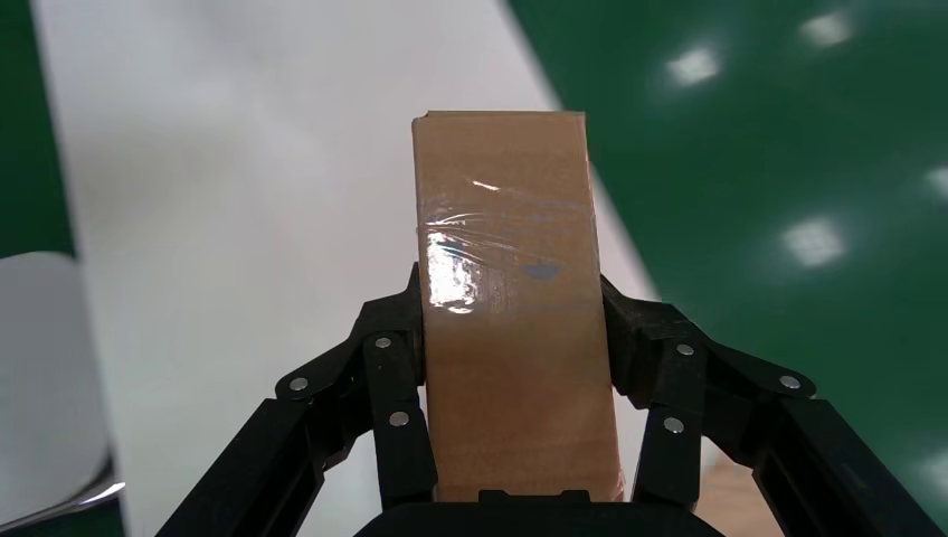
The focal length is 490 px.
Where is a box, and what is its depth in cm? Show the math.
Pixel: (508, 335)
Opposite edges: (424, 312), (600, 301)
Size in the image = sqrt((600 - 424)**2 + (312 - 301)**2) = 176 px
Physical size ~ 5.2 cm
Distance from the camera = focal length * physical size / size in the image = 490 * 5.2 / 176 = 14.5 cm
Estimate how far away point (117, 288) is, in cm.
49.9
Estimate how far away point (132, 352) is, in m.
0.481
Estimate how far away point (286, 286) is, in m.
0.520
